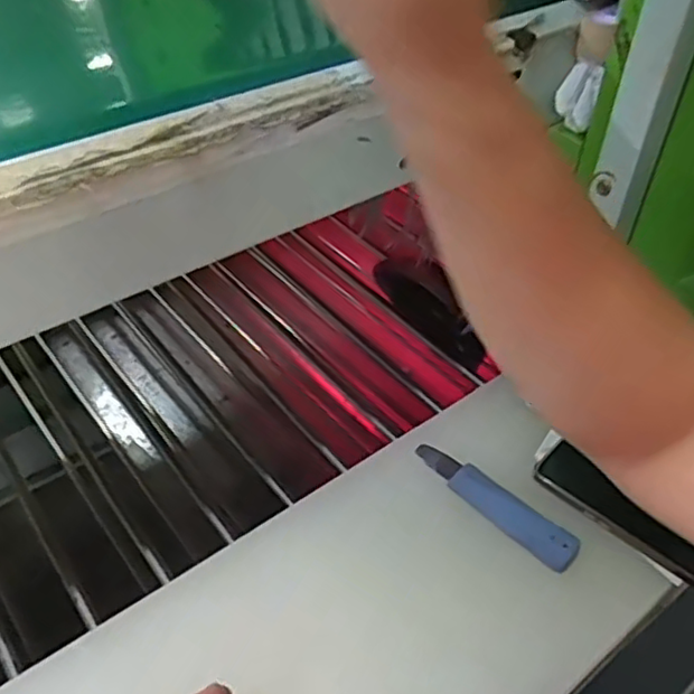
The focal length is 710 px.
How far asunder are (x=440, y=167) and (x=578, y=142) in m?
0.348

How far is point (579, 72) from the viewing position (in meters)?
0.541

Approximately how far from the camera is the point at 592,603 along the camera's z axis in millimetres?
556

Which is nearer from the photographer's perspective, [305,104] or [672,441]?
[672,441]

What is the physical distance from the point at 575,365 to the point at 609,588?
0.306 m

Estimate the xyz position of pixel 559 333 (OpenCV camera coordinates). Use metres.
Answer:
(0.096, -0.006, 0.323)

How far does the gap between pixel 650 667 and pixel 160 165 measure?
86.3cm

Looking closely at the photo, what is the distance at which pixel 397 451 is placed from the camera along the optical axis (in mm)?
634

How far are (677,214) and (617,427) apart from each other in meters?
0.262

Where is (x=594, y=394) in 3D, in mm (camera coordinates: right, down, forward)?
(119, 23, 341)

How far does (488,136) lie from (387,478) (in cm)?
40.9

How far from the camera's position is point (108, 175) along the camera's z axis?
364 millimetres

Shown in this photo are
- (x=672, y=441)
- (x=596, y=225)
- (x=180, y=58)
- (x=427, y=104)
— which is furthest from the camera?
(x=180, y=58)

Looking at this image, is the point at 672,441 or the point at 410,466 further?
the point at 410,466

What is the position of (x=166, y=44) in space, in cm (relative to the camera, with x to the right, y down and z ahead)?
(-28.2, -47.2, 111.2)

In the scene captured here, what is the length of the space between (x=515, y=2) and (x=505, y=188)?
38.7 centimetres

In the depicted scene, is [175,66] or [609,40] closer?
[609,40]

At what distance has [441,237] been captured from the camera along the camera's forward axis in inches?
12.12

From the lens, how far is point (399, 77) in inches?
9.28

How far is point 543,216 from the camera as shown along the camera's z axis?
0.919ft

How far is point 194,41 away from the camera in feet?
3.594

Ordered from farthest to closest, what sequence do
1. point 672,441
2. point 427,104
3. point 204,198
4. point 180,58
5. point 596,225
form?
point 180,58
point 204,198
point 672,441
point 596,225
point 427,104

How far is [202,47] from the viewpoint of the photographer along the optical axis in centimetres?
109.7
